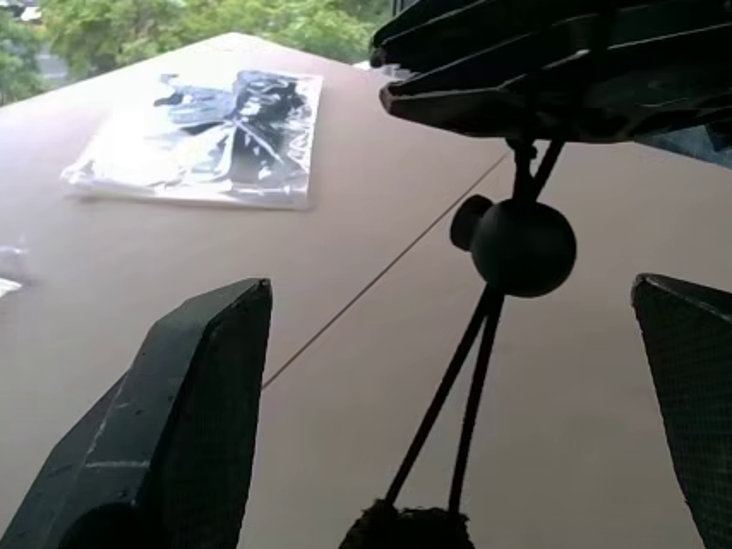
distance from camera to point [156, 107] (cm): 57.2
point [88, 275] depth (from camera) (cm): 39.3
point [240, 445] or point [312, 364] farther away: point [312, 364]
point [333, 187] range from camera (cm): 48.9
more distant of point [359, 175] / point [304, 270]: point [359, 175]
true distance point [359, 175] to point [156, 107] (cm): 19.5
